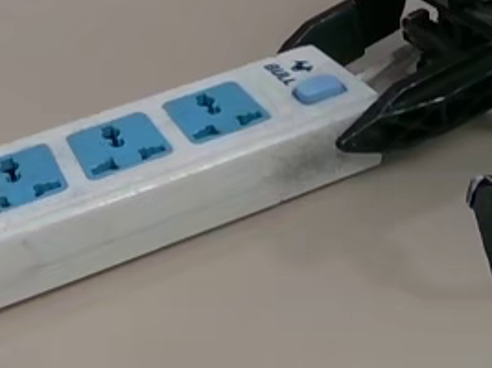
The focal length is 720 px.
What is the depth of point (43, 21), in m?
0.454
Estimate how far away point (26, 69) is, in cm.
41.0
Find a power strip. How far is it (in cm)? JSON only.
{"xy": [98, 190], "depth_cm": 26.6}
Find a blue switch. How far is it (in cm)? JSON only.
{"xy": [319, 87], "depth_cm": 29.7}
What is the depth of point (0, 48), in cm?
43.3
